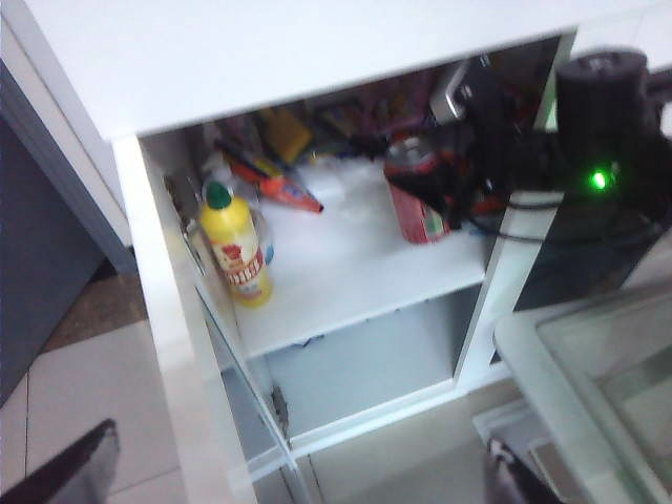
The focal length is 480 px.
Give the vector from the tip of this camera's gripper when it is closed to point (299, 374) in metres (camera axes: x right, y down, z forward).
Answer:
(-0.093, 0.237, 0.987)

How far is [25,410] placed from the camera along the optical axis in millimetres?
1199

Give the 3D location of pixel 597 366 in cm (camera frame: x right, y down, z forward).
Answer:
(39.2, 17.6, 74.3)

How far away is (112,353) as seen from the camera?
50.44 inches

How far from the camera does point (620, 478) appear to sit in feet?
2.122

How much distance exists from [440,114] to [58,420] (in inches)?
47.68

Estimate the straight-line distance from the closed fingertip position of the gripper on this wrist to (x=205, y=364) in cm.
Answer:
17.5

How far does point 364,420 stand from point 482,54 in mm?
838

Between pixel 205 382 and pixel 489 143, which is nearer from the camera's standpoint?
pixel 205 382

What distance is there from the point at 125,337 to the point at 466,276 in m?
0.989

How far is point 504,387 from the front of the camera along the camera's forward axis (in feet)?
3.682

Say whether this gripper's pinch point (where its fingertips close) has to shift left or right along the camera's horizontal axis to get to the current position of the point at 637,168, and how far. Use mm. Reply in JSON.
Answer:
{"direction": "right", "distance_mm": 230}

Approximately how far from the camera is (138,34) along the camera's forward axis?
0.967 feet

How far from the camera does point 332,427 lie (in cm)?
101.9

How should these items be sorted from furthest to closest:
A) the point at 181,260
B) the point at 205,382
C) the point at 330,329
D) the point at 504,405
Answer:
1. the point at 504,405
2. the point at 330,329
3. the point at 181,260
4. the point at 205,382

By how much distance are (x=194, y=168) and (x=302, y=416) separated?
0.588m

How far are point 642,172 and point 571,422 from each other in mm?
470

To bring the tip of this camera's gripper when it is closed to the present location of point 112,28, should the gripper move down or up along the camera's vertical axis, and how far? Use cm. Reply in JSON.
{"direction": "up", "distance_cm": 17.3}

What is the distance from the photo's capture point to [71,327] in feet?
4.406

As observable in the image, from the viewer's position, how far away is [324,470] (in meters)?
1.041

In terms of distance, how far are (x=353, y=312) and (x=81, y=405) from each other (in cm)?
87.2

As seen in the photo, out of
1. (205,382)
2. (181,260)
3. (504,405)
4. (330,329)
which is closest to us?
(205,382)

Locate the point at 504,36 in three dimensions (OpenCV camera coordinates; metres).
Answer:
(0.131, -0.179, 0.395)

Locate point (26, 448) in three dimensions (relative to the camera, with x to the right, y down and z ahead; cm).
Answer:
(-75.8, 46.6, 113.4)

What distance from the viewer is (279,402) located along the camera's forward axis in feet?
3.135

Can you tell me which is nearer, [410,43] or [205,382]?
[205,382]
